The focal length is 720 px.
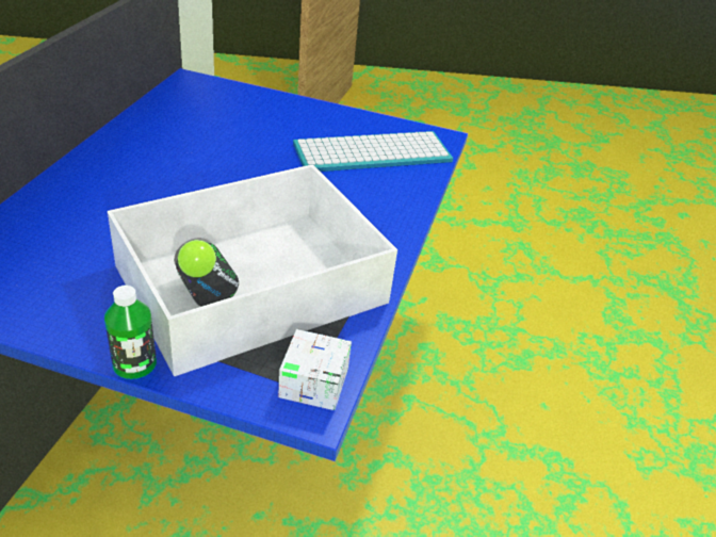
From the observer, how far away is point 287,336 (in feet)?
3.934

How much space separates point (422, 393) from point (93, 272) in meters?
1.115

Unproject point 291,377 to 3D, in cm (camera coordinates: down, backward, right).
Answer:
(16.2, -106.4, -9.9)

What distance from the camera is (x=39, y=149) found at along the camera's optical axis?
4.883 ft

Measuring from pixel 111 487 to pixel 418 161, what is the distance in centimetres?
109.2

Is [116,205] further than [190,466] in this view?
No

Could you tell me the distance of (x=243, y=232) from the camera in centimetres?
141.0

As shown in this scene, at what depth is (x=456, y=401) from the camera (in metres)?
2.095

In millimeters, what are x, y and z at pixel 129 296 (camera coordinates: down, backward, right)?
(40, -1028, -328)

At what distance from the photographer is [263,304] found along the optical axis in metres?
1.124

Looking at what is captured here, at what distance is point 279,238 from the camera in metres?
1.409

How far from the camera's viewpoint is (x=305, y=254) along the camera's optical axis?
4.518 ft

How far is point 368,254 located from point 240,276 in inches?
9.30

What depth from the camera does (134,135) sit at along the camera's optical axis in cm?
166.8

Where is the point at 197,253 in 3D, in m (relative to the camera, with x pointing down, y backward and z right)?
(-0.024, -1.139, -0.255)

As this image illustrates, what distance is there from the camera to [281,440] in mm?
1059

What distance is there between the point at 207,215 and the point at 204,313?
32.2 centimetres

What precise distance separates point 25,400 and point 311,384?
37.08 inches

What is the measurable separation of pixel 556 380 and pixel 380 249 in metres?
1.160
